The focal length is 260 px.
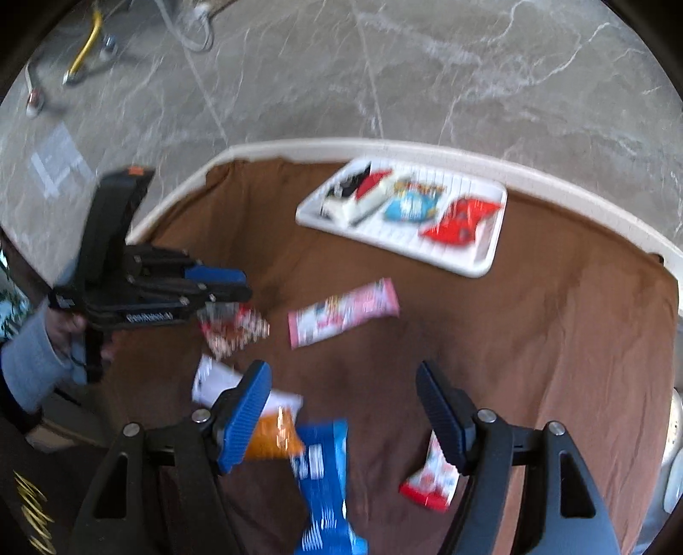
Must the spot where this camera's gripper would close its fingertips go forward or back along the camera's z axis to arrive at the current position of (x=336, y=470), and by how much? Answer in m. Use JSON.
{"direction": "forward", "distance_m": 0.043}

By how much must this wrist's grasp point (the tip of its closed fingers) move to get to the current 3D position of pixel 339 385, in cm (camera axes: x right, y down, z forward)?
(-0.5, 5.7, 11.4)

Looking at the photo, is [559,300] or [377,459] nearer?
[377,459]

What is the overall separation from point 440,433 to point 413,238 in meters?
0.29

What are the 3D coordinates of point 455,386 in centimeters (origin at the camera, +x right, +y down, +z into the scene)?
(10.6, 9.0, 21.6)

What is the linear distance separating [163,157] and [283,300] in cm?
53.3

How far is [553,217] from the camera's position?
0.971ft

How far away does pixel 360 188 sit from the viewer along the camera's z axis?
35.9 cm

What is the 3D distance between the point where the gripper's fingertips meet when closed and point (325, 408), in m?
0.13

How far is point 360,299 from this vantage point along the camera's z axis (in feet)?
0.93

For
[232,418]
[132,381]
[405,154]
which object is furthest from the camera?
[405,154]

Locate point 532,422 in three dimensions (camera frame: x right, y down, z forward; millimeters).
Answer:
(177, 123, 169)

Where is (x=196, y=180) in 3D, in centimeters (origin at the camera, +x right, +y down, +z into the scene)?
(-39.5, -29.6, 56.0)

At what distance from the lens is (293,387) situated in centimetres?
25.1

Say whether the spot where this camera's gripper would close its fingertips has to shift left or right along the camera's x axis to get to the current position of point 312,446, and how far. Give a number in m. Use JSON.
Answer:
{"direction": "left", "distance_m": 0.028}

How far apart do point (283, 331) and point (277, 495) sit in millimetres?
186

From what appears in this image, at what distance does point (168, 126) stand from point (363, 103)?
0.49 m

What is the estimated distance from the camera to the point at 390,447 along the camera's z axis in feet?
0.65

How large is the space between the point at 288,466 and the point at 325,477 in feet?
0.17

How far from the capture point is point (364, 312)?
26.9cm

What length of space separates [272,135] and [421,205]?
0.43 m

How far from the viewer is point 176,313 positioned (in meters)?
0.16

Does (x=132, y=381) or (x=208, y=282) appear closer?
(x=208, y=282)

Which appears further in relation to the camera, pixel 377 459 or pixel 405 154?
pixel 405 154

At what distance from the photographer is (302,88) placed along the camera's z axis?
1.245 feet

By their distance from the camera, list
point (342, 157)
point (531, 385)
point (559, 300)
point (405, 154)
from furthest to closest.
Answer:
point (342, 157) → point (405, 154) → point (559, 300) → point (531, 385)

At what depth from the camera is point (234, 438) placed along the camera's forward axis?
0.07 meters
